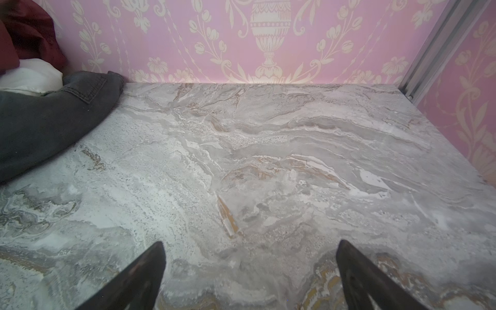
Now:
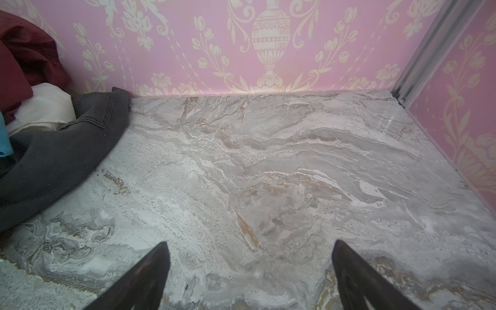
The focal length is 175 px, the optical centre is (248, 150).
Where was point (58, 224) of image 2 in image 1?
[21, 196]
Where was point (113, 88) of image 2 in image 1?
[109, 72]
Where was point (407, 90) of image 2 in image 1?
[415, 86]
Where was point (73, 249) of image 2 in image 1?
[30, 223]
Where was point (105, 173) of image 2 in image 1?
[83, 149]
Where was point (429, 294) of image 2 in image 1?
[443, 301]
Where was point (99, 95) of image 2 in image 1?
[90, 73]
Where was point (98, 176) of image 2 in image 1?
[75, 151]
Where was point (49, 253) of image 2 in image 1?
[3, 225]
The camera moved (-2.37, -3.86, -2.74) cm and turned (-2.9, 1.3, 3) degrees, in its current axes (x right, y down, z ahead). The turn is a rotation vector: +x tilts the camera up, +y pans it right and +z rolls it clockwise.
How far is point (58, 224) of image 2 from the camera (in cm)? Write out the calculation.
Match in image 1: (21, 196)
Lens distortion: small, but non-square pixels can throw off triangulation
Estimated depth ≈ 24.8 cm
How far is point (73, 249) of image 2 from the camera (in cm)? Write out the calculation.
Match in image 1: (30, 223)
Lens distortion: small, but non-square pixels can throw off triangulation
Estimated depth ≈ 22.5 cm
